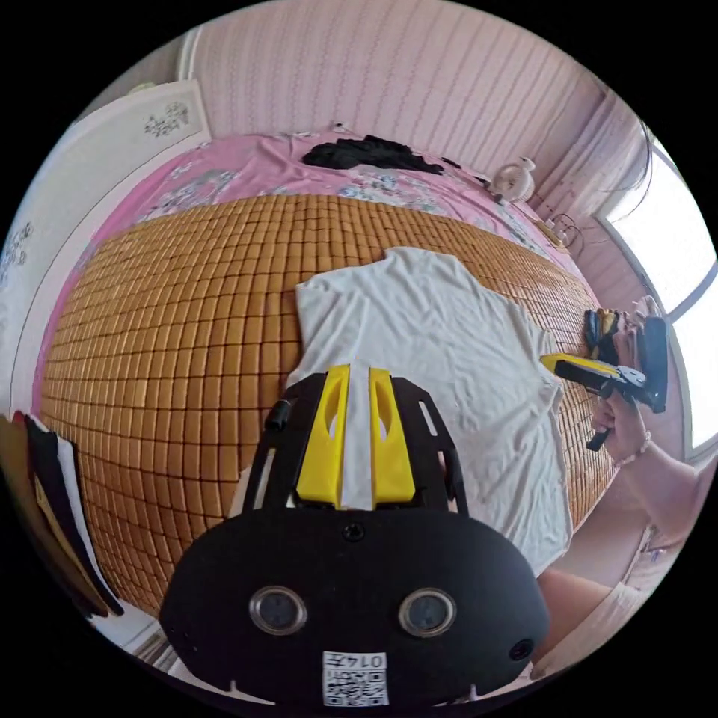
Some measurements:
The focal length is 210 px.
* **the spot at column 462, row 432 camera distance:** 27 centimetres
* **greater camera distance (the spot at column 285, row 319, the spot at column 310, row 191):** The spot at column 310, row 191
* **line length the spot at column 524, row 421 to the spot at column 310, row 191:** 73 centimetres
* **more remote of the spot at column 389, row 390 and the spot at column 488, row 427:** The spot at column 488, row 427
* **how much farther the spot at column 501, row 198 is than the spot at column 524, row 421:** 46 centimetres
